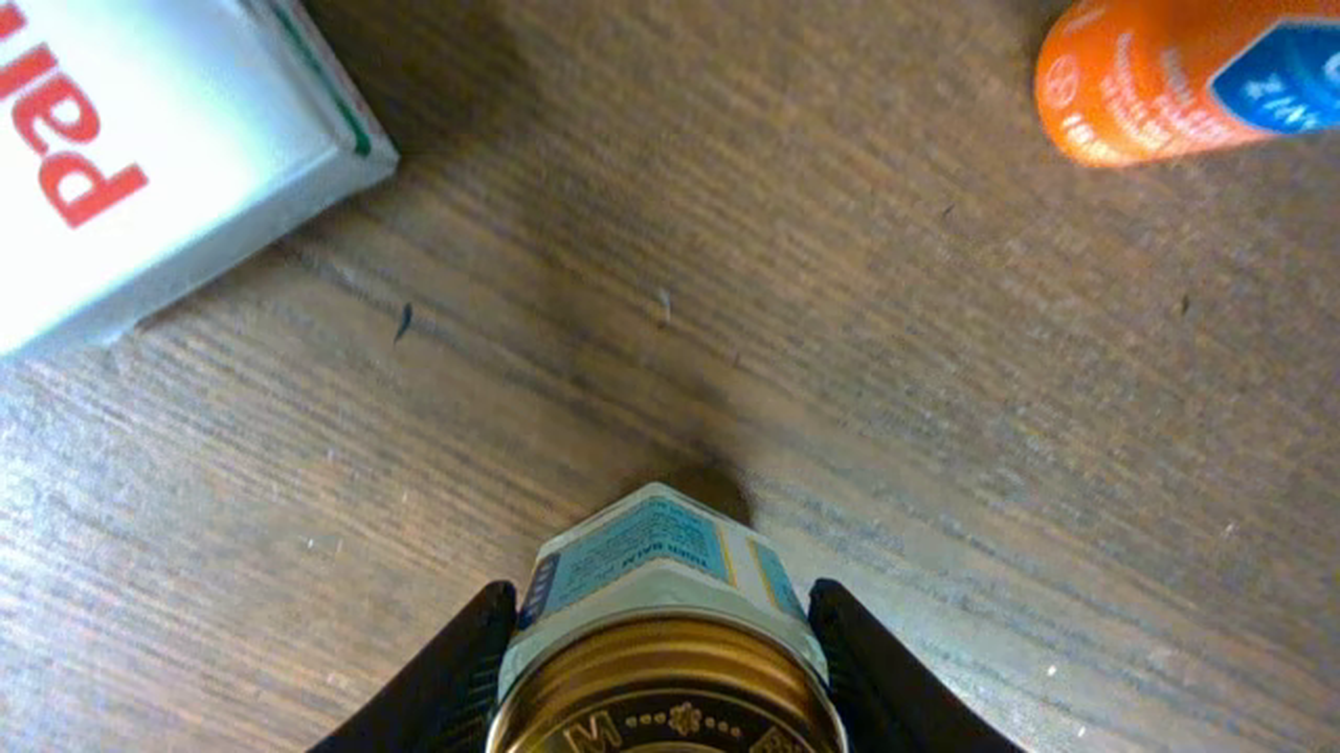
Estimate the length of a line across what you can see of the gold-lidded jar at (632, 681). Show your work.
Real size ≈ 3.2 cm
Edge pixels: (516, 681), (819, 681)
Size in the image = 819 - 516 = 303 px
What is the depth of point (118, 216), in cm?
7.7
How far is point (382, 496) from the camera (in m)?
0.11
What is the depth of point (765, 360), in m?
0.12
